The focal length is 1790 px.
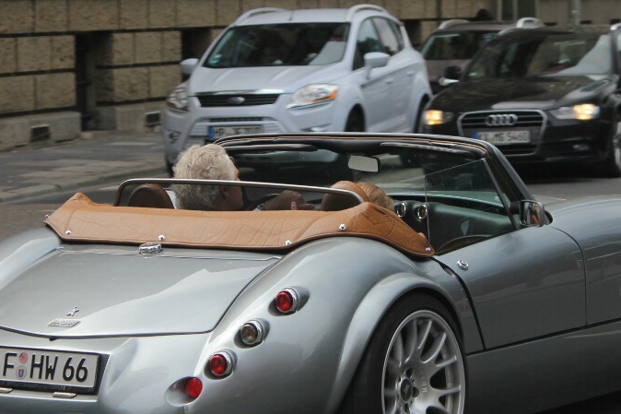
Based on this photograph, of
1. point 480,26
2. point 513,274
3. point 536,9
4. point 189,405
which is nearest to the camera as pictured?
point 189,405

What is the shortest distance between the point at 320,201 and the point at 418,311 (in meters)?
1.11

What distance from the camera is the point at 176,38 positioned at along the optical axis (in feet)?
90.5

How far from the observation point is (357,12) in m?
20.4

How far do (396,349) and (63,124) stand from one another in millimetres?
19309

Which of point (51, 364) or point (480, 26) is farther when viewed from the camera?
point (480, 26)

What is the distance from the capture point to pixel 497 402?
6.20 m

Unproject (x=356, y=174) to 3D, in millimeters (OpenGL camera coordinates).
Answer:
(174, 123, -6839)

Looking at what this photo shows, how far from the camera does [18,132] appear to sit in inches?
920

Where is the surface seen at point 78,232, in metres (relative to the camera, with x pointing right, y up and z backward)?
(-0.79, -0.09, -6.08)

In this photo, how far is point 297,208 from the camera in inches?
246

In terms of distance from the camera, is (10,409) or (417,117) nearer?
(10,409)

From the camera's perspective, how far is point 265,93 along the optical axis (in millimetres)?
18467

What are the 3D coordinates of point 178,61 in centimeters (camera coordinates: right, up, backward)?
(-205, 225, -2776)

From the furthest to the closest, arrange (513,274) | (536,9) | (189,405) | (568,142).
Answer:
(536,9) > (568,142) > (513,274) > (189,405)

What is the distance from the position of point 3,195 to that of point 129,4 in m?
8.87

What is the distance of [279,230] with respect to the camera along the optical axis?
572cm

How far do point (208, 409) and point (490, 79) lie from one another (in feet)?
47.2

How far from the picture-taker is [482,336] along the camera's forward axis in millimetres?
6070

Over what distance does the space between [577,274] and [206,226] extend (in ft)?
4.96

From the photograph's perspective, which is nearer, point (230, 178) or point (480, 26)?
point (230, 178)

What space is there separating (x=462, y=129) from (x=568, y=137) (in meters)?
1.06

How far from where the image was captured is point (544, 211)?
6.64 metres
